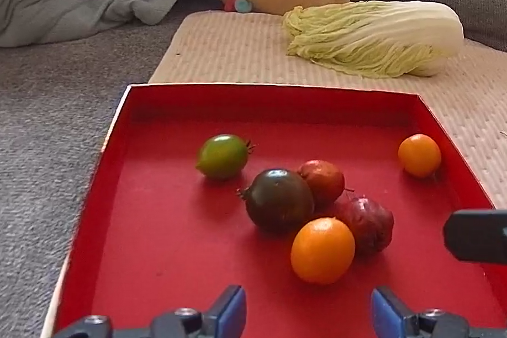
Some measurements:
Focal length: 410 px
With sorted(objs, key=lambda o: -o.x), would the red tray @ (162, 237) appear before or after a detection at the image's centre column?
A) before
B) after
B) after
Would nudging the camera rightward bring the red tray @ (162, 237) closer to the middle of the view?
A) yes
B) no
B) no
